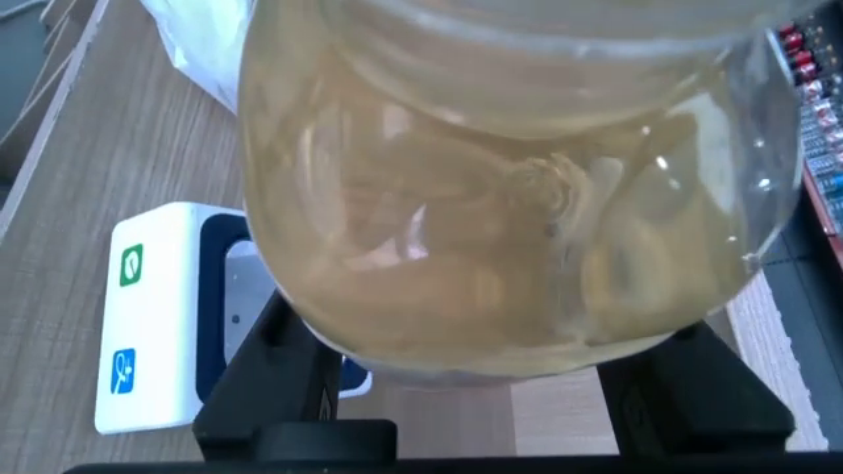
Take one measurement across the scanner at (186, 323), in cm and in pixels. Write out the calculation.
Real size ≈ 9.2 cm
Endpoints: (177, 426), (198, 204)
Apparent size = √((198 − 177)² + (426 − 204)²) = 223 px
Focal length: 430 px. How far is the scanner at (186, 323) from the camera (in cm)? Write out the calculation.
Distance = focal length × real size / apparent size = 430 × 9.2 / 223 = 17.7 cm
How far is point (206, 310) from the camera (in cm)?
18.2
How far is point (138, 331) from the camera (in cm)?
18.1
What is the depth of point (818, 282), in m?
1.15
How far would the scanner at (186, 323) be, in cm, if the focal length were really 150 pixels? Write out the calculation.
Distance = focal length × real size / apparent size = 150 × 9.2 / 223 = 6.2 cm
